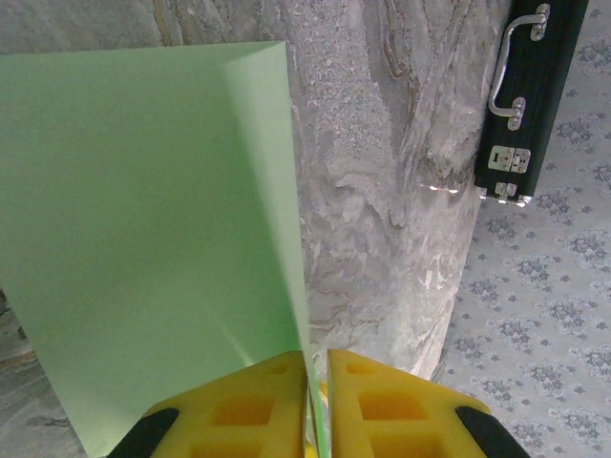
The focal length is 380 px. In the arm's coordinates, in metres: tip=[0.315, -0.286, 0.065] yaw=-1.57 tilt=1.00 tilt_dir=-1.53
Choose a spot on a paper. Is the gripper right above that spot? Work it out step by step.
Paper: at (151, 269)
Spot straight below the gripper: (190, 310)
Gap right in the image: about -0.010 m
Gap up in the image: about 0.019 m
Image right, in the arm's axes = (cos(yaw), sin(yaw)) = (cos(-1.57), sin(-1.57)) = (0.001, -1.000)
Image up, in the arm's axes = (-sin(yaw), cos(yaw)) = (1.000, 0.001)
Move = gap right * image right + gap up * image up = -0.010 * (0.001, -1.000) + 0.019 * (1.000, 0.001) = (0.019, 0.010) m
Goal = tip + move = (0.315, -0.286) + (0.019, 0.010) = (0.334, -0.276) m
Length of the move = sqrt(0.019^2 + 0.010^2) = 0.021 m
Lined up (within 0.02 m)? 0.021 >= 0.02, so no
